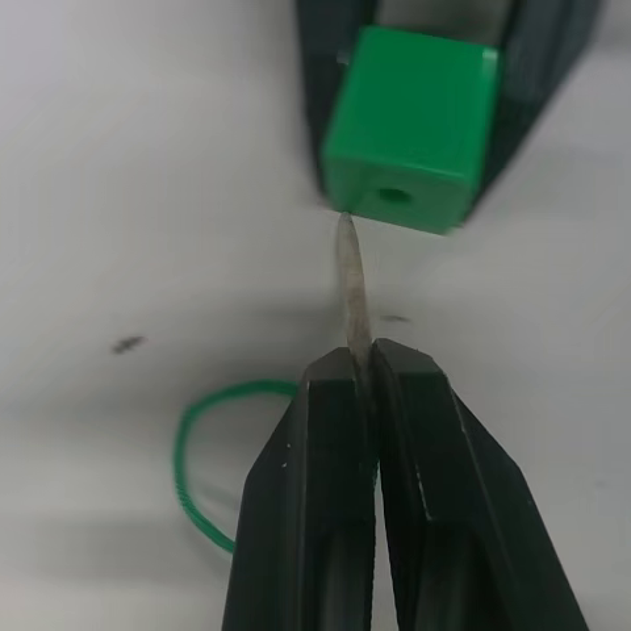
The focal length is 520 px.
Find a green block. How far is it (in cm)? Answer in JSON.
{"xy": [405, 141], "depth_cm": 9.4}
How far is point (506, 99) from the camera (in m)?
0.10
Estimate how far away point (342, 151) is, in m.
0.10
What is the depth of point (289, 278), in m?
0.12
